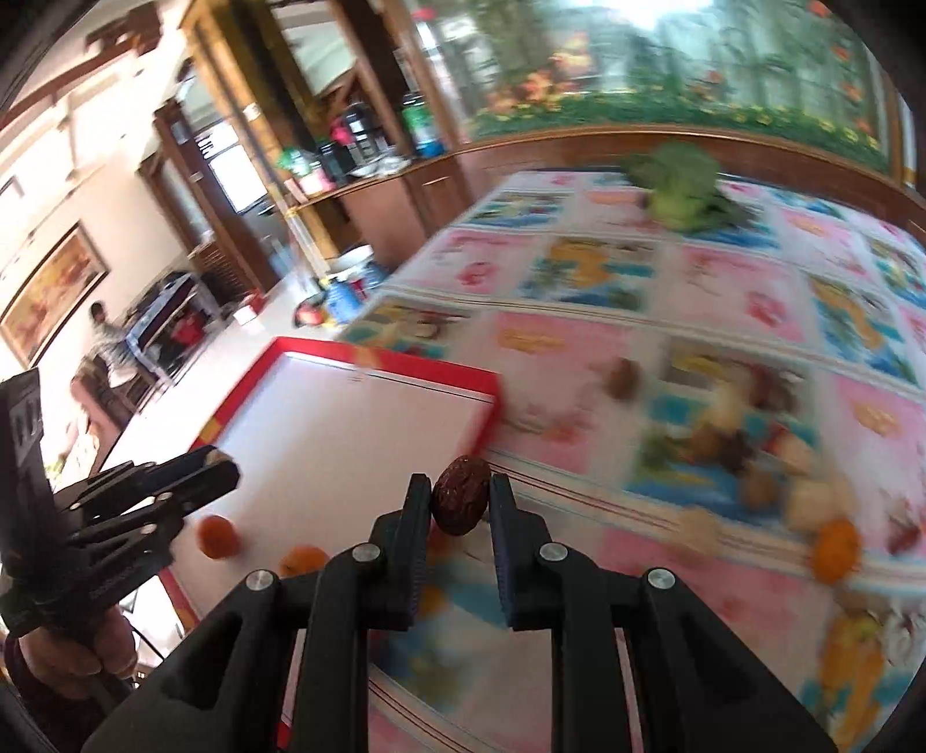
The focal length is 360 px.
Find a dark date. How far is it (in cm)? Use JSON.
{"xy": [460, 494], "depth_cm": 10.7}
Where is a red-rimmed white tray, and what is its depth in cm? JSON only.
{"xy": [370, 371], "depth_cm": 28.9}
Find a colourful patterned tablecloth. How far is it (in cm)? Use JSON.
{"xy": [637, 278], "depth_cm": 27.6}
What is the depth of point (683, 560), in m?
0.132
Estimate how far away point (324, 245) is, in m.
1.884
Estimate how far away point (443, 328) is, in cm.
31.8
